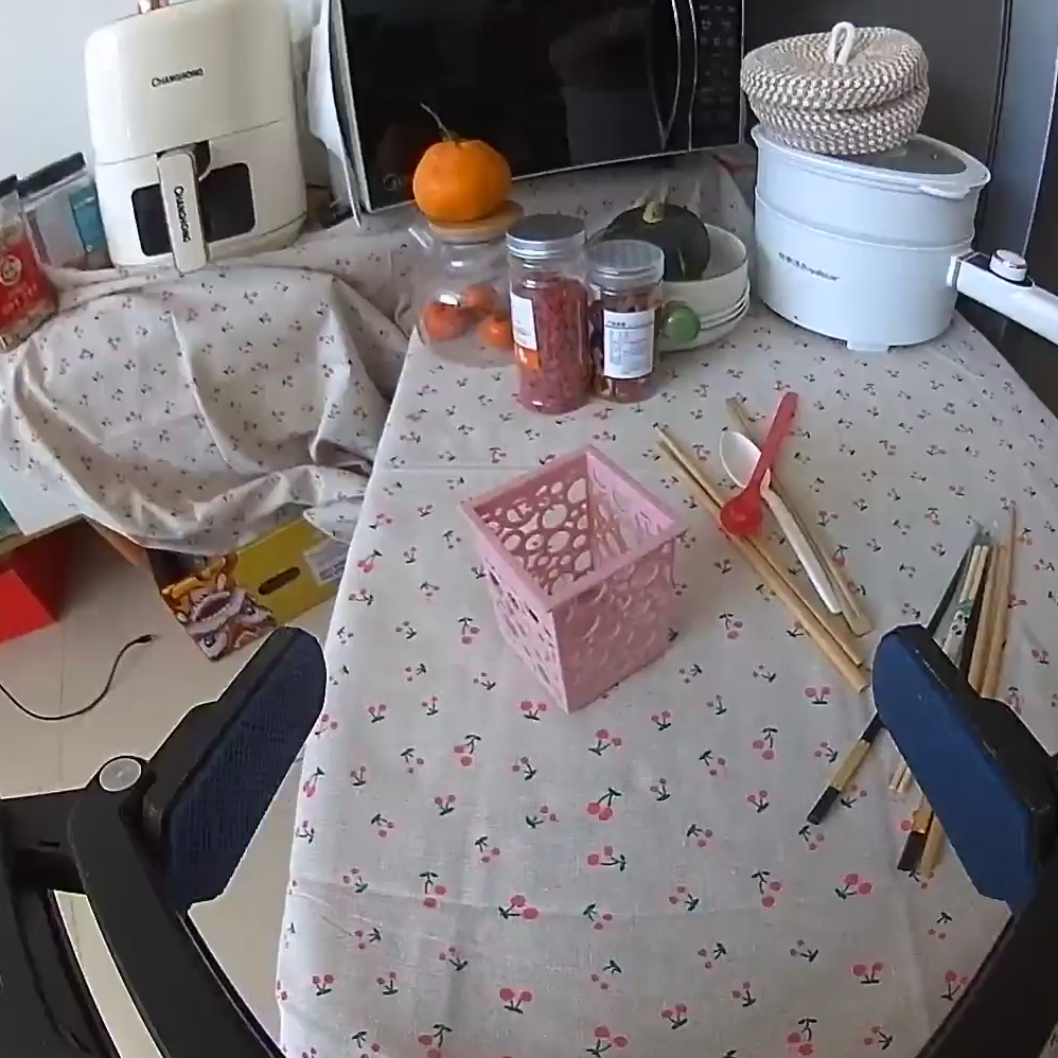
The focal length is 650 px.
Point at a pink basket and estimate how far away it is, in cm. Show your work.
Location: (574, 546)
Edges: (540, 467), (636, 670)
Span in pixels = √((636 - 540)² + (670 - 467)²) = 225 px
Physical span ≈ 11.8 cm
Distance = focal length · physical span / span in pixels = 650 · 11.8 / 225 = 34.1 cm
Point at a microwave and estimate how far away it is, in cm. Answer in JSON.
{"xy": [568, 53], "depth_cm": 58.3}
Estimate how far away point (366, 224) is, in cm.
61.4
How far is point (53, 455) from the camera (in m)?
0.493
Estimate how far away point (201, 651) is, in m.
0.684
